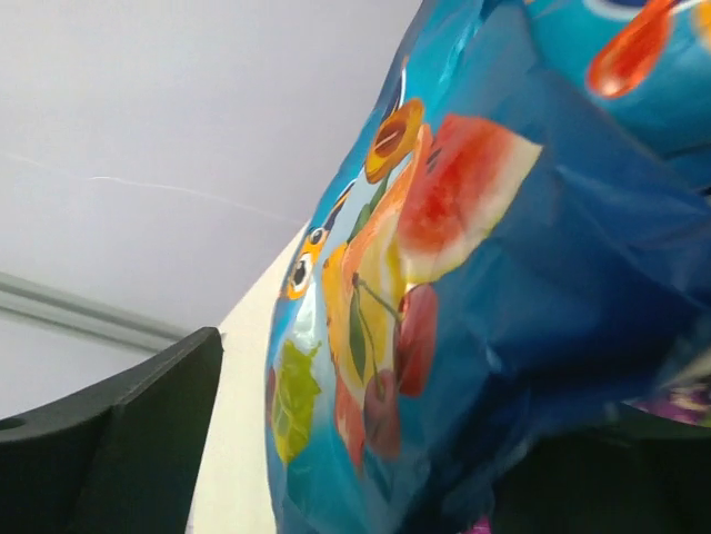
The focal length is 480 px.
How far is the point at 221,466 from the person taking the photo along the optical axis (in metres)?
0.279

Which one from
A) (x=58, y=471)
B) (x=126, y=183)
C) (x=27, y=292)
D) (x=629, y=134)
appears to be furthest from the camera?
(x=27, y=292)

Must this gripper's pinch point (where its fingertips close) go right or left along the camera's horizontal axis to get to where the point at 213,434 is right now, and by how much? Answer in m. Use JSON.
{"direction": "left", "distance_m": 0.087}

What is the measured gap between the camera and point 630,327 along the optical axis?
7.7 centimetres

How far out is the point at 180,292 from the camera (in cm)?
50.1

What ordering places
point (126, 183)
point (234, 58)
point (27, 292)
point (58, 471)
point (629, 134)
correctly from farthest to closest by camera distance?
1. point (27, 292)
2. point (126, 183)
3. point (234, 58)
4. point (629, 134)
5. point (58, 471)

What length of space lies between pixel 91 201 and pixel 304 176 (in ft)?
0.615

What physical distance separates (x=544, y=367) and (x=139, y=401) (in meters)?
0.073

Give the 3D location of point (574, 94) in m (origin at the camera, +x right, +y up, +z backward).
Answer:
(0.044, 0.035, -0.096)

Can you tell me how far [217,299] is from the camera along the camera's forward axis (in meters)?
0.516

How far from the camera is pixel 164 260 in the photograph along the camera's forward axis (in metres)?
0.467

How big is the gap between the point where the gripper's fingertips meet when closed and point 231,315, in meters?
0.225

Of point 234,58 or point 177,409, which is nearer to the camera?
point 177,409

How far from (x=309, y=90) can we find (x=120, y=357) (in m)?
0.358

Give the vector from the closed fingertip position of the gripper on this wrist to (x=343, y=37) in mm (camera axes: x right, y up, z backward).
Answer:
(-3, 181, -186)

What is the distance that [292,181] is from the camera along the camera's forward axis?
1.372ft

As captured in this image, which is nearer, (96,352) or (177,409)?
(177,409)

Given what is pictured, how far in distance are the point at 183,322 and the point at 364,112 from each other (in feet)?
1.036

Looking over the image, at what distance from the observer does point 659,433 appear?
62 mm

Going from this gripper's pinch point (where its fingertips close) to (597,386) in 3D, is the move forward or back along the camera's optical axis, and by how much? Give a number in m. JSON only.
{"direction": "back", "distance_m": 0.068}

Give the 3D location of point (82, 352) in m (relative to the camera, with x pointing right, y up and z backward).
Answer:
(-0.292, -0.091, -0.502)

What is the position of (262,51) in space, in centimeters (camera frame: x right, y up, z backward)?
(-6.6, 15.2, -33.6)

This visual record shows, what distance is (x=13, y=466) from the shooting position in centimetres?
5.4

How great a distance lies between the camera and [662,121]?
0.094 meters

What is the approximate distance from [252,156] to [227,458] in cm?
23.6

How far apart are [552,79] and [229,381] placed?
0.272 metres

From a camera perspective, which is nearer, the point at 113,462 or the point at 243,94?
the point at 113,462
